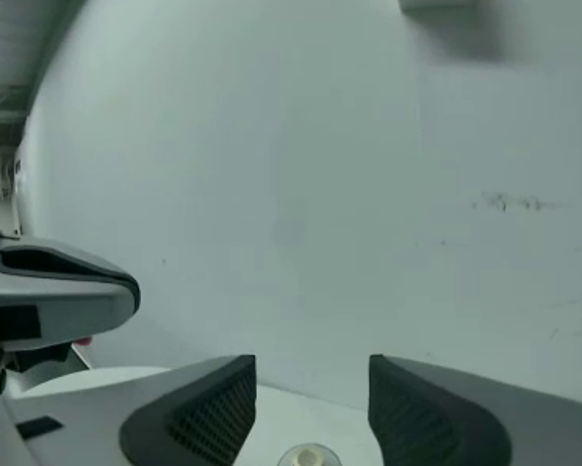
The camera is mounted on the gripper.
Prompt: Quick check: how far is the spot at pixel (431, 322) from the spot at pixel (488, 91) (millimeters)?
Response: 261 mm

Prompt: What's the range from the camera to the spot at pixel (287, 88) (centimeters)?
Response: 27.7 cm

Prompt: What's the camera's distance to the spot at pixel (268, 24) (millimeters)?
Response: 272 mm

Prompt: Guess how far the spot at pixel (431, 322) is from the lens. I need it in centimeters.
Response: 23.9 cm

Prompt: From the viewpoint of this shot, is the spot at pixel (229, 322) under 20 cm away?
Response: no

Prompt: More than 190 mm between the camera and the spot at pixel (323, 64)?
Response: yes

